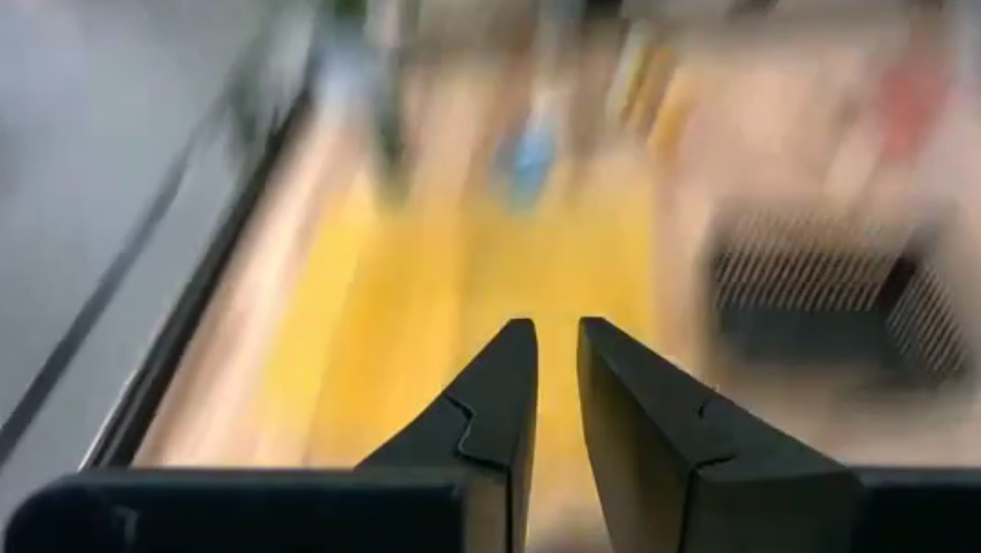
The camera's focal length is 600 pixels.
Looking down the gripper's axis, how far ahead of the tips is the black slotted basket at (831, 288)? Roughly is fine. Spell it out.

Twenty-nine centimetres.

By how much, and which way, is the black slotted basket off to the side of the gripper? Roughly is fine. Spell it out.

Right by twenty-three centimetres.

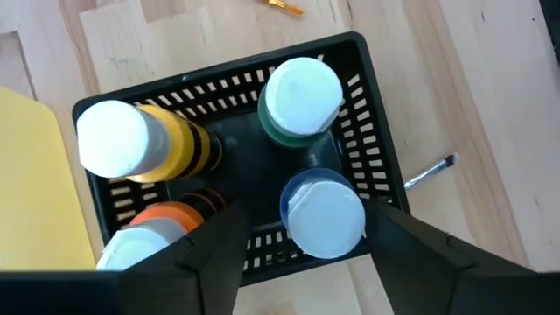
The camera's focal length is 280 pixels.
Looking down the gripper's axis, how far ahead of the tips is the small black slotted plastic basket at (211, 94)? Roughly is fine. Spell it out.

Seven centimetres.

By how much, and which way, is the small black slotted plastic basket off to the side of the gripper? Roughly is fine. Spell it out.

Left by five centimetres.

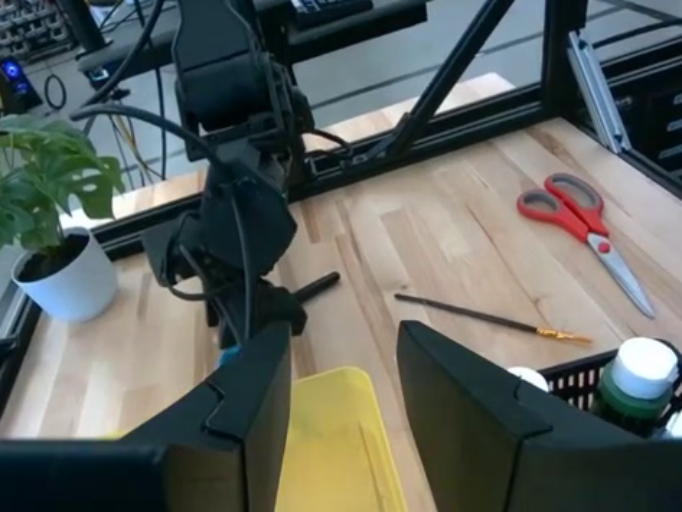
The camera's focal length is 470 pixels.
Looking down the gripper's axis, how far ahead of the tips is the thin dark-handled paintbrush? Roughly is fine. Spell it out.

Twenty-four centimetres.

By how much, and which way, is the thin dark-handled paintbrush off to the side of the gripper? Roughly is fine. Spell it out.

Right by twenty centimetres.

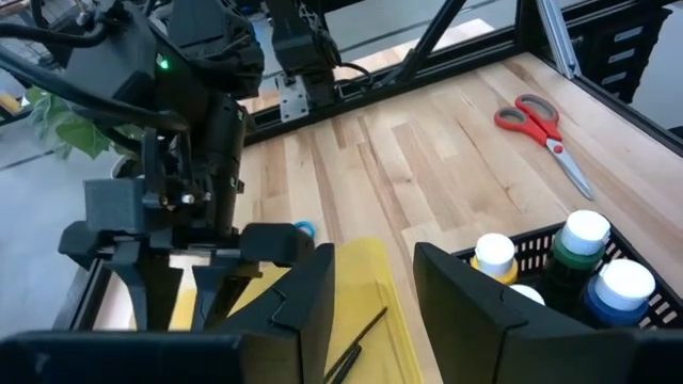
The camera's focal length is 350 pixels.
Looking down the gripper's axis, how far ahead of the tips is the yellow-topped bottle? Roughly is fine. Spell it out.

Twelve centimetres.

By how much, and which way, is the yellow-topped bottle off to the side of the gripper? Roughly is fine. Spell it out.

Right by ten centimetres.

